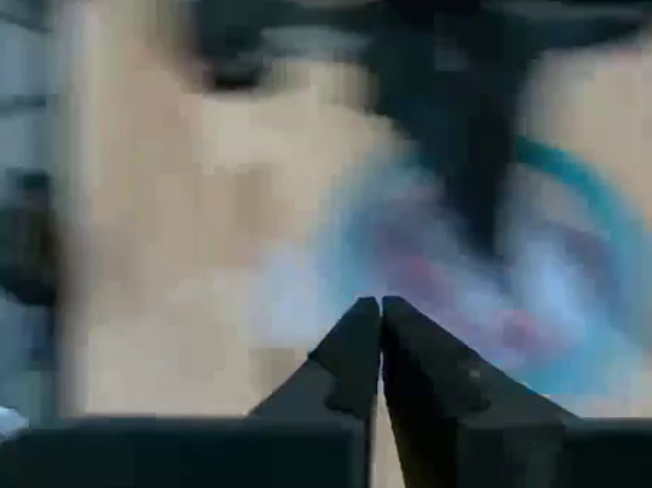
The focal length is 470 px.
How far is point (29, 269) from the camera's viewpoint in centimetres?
31.7

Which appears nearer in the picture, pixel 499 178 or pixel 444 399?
pixel 444 399

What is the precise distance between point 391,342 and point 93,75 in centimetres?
42.8

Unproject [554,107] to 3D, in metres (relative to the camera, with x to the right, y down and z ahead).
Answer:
(0.158, -0.094, 0.316)

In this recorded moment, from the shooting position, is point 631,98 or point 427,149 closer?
point 427,149

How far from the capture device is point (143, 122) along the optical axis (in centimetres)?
37.4

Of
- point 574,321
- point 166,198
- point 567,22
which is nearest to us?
point 567,22

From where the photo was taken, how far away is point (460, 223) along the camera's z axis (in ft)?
0.628

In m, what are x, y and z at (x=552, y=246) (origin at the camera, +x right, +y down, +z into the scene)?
(0.131, 0.001, 0.266)

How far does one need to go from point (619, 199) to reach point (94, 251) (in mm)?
333

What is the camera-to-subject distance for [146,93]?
1.285ft

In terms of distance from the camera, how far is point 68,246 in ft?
1.055

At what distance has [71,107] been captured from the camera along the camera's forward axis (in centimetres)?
40.1

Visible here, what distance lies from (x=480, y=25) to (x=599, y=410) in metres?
0.182

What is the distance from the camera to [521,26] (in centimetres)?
16.3

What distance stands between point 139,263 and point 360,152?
0.535 ft

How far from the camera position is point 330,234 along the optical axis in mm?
292

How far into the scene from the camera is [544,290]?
0.253 m

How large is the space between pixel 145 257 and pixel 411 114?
8.04 inches

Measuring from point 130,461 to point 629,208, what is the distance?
306 mm

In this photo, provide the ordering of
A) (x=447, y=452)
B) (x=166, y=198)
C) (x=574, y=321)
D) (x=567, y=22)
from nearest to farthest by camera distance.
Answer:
1. (x=447, y=452)
2. (x=567, y=22)
3. (x=574, y=321)
4. (x=166, y=198)

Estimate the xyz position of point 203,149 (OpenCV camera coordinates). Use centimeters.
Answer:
(-9.0, -7.0, 34.8)

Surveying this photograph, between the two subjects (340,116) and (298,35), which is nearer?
(298,35)
